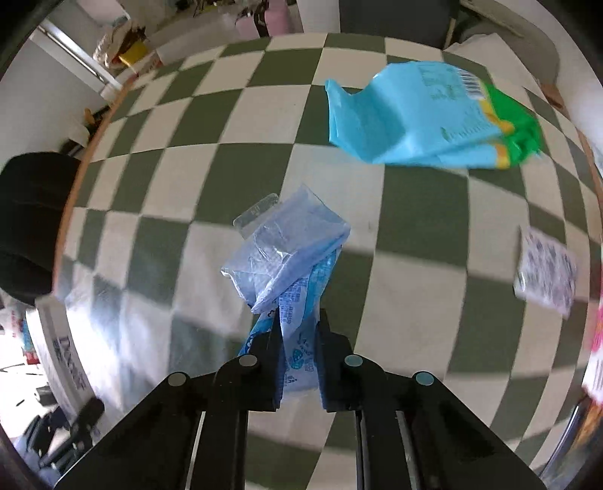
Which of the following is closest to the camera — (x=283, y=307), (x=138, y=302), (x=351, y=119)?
(x=283, y=307)

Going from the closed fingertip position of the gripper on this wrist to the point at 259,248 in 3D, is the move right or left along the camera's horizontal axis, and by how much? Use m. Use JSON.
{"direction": "left", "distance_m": 0.022}

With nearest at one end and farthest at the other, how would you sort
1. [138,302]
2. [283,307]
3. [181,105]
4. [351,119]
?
1. [283,307]
2. [351,119]
3. [138,302]
4. [181,105]

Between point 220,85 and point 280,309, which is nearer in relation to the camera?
point 280,309

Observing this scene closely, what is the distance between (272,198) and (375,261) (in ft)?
0.256

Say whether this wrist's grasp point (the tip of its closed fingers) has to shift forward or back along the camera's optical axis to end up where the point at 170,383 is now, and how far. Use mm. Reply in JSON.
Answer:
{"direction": "back", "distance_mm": 71}

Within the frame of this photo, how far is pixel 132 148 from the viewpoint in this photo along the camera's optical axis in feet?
0.642

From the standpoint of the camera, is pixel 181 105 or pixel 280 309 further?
pixel 181 105

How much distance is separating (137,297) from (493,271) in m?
0.278

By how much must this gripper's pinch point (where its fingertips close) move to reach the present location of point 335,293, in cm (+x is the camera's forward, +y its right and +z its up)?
(0.7, 2.0, 1.5)

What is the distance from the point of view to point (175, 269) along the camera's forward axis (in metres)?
0.159

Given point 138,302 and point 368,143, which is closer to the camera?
point 368,143

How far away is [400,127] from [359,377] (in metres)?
0.145

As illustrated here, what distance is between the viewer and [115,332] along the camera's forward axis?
0.165 m

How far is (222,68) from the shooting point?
0.618ft

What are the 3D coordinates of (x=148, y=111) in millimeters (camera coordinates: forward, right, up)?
(203, -191, 183)

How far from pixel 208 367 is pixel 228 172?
0.144m

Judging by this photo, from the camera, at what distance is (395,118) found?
126 millimetres

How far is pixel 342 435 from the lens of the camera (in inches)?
4.76

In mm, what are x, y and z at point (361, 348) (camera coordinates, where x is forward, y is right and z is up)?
(129, 37, -55)

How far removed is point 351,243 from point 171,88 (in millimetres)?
291

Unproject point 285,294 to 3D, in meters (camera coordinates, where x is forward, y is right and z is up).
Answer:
(0.113, -0.007, -0.018)

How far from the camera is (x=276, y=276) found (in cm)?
11.3

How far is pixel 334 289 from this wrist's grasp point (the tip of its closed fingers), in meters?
0.027

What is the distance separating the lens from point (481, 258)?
0.121 meters

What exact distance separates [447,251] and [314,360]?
0.342 feet

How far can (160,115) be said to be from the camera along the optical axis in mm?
195
